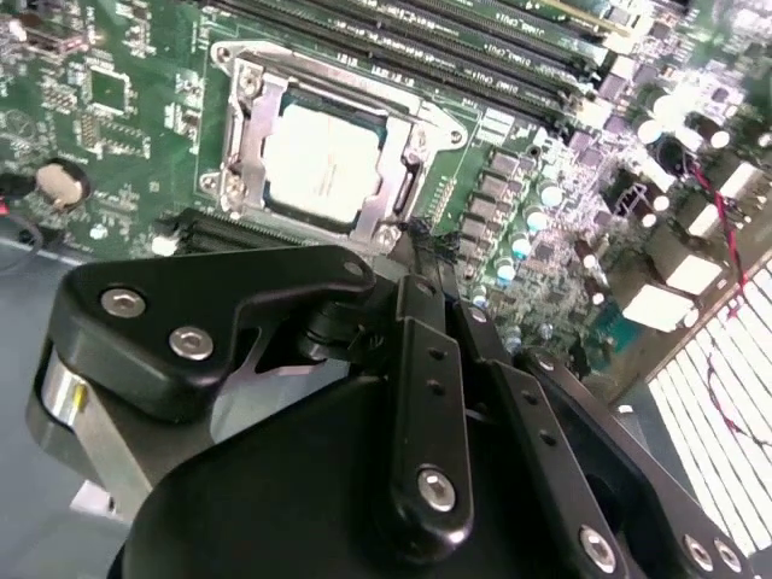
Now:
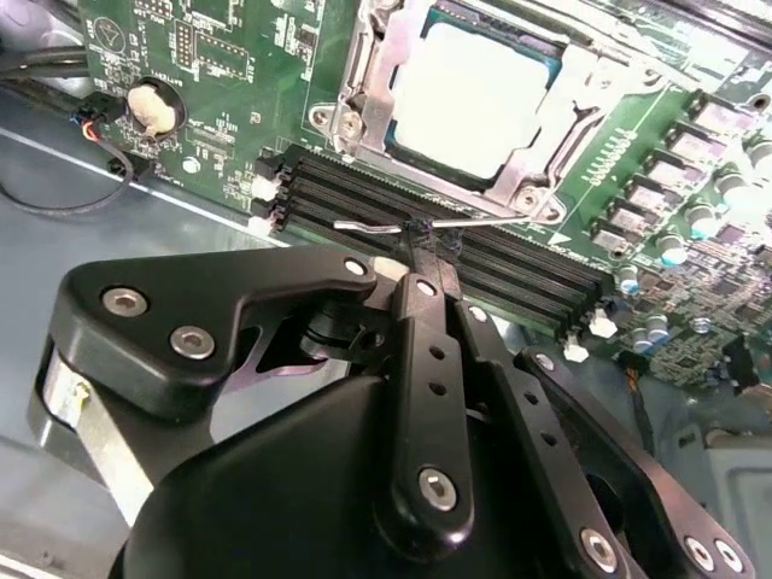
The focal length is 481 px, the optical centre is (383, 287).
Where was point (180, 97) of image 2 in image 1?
[85, 173]
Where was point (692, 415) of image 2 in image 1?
hidden
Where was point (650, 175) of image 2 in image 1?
[473, 210]
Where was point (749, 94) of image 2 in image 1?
[525, 146]
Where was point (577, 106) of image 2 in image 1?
[407, 161]
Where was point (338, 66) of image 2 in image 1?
[219, 141]
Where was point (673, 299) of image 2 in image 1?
[520, 312]
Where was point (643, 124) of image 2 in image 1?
[459, 172]
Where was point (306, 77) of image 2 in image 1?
[194, 151]
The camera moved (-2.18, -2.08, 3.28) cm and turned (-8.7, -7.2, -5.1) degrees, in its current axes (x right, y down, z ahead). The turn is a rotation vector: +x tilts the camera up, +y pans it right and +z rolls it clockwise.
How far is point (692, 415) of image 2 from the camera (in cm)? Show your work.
Match in image 1: hidden, so can't triangulate
Estimated depth ≈ 21.7 cm
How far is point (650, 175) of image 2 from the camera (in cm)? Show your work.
Match in image 1: (473, 210)
Lens distortion: small
Corrected for the turn = (473, 210) rotated by (8.7, 7.2, 5.1) degrees = (552, 140)
Disparity in x = 552 - 650 = -98 px
Pixels from centre = 552 - 383 = 169 px
Depth = (focal length * move right - pixels from centre * move ahead) / disparity = (481 * (-2.18) - 169 * 3.28) / (-98) = (-1048.58 - 554.32) / (-98) = -1602.9 / (-98) = 16.4 cm
